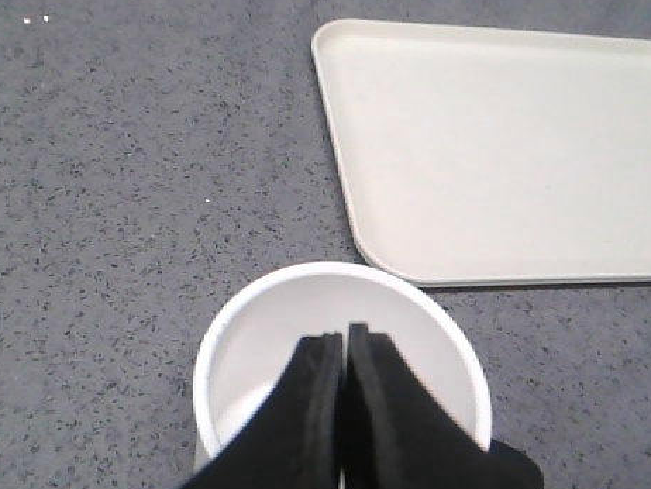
[request] Say which is nearer to the lens: pixel (93, 64) or pixel (199, 228).
[reply] Pixel (199, 228).
[request] What distance separates pixel (174, 193) from the camera in cm?
[reply] Around 36.0 cm.
[request] Estimate depth: pixel (498, 9). Give it in cm.
[reply] Around 52.9 cm.
[request] What is the depth value of pixel (533, 313) in cm?
[reply] Around 35.9 cm.
[request] What's the depth to pixel (636, 427) in cm?
[reply] Around 33.0 cm.
[request] What depth does the camera see pixel (176, 234) at in cm?
[reply] Around 34.5 cm.
